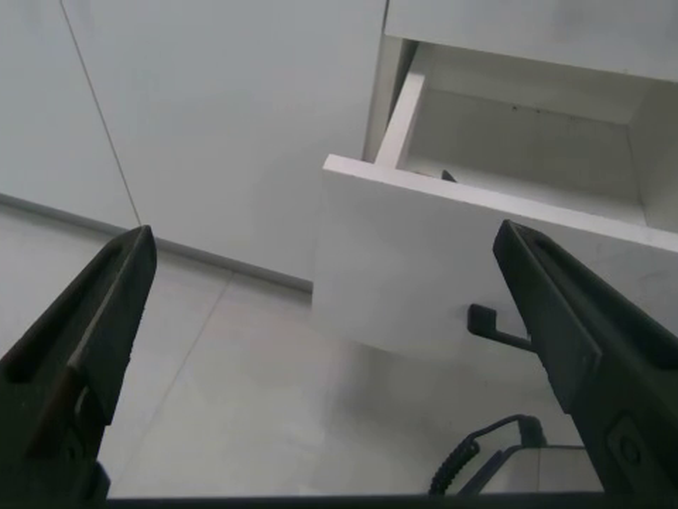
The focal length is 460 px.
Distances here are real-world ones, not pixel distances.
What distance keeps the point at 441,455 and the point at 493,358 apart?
373 millimetres

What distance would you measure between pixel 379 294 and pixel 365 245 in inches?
2.53

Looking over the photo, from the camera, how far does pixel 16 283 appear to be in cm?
85.8

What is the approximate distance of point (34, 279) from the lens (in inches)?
34.12

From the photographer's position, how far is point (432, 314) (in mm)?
422

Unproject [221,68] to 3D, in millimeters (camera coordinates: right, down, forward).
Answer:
(-146, -228, 551)

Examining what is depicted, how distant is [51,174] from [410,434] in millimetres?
780

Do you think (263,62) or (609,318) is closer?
(609,318)

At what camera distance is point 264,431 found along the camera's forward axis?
29.22 inches

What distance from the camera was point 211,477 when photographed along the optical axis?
2.271 feet

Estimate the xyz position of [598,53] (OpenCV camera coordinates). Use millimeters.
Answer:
(237, -186, 447)

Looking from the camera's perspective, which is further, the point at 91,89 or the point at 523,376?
the point at 91,89

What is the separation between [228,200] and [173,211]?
0.126 metres

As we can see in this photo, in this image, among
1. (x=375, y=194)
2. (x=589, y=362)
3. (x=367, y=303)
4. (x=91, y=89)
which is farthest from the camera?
(x=91, y=89)

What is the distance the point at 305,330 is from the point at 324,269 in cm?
47.3

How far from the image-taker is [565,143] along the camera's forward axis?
24.26 inches

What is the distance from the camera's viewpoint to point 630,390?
84 mm

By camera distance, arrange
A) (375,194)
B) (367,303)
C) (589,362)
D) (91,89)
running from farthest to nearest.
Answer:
(91,89), (367,303), (375,194), (589,362)

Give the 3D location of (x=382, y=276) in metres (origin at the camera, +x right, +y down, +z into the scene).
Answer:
(0.035, 0.019, 0.401)

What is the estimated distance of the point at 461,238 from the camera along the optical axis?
0.345 meters

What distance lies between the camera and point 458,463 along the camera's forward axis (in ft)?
2.322

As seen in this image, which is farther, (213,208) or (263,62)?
(213,208)

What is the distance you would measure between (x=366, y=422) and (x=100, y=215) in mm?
618
